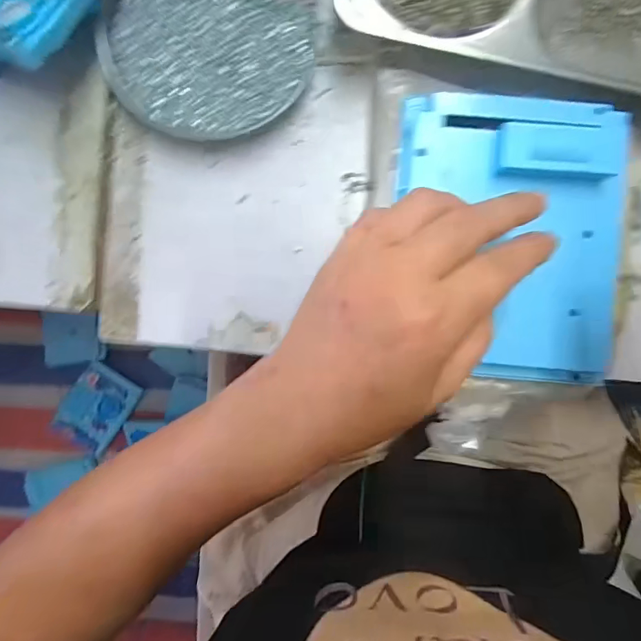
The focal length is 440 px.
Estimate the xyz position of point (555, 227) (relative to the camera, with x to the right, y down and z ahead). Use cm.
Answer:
(13.0, -5.2, 23.6)

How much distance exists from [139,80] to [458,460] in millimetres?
366

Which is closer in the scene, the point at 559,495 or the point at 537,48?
the point at 537,48

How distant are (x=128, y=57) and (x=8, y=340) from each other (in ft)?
3.928

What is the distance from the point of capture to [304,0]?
273 mm

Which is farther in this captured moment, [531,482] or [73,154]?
[531,482]

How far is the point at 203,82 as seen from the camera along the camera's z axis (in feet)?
0.938

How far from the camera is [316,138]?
29.6 centimetres

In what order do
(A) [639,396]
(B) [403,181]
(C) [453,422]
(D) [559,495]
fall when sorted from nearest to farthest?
1. (B) [403,181]
2. (C) [453,422]
3. (D) [559,495]
4. (A) [639,396]

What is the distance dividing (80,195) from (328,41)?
19.6cm

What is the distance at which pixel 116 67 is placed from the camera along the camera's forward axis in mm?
278

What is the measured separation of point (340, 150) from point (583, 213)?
6.19 inches

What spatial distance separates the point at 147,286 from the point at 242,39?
0.179 metres

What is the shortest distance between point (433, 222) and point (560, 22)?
0.709 feet

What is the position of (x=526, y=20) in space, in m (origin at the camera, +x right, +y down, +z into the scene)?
(0.126, -0.184, 0.253)

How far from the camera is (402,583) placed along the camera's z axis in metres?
0.219

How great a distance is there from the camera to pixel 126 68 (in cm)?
27.9

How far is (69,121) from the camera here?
0.963 feet

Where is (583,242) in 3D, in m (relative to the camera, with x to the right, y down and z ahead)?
(0.148, -0.044, 0.240)

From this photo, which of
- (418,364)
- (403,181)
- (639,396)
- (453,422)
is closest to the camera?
(418,364)

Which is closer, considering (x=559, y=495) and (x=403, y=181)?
(x=403, y=181)

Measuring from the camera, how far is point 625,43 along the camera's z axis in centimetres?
27.2

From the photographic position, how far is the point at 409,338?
0.541ft
